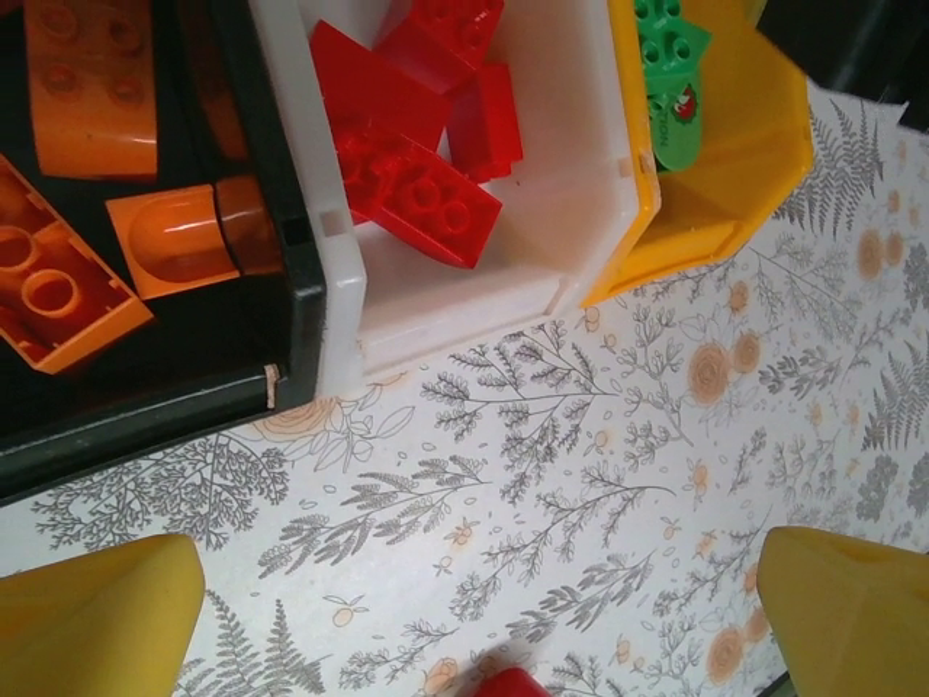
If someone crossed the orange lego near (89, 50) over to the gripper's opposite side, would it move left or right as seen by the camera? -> Right
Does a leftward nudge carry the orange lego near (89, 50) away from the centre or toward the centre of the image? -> Away from the centre
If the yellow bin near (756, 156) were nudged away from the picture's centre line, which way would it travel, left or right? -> Right
